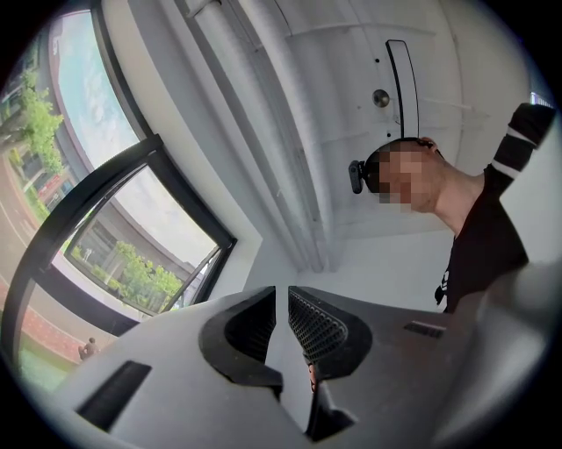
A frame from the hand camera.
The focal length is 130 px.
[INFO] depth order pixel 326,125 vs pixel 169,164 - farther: pixel 326,125
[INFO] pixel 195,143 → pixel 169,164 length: 10.5 inches
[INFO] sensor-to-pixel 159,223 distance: 26.6 inches
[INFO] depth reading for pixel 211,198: 30.5 inches
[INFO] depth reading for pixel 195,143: 20.3 inches
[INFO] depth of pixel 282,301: 45.5 inches
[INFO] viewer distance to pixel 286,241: 51.3 inches
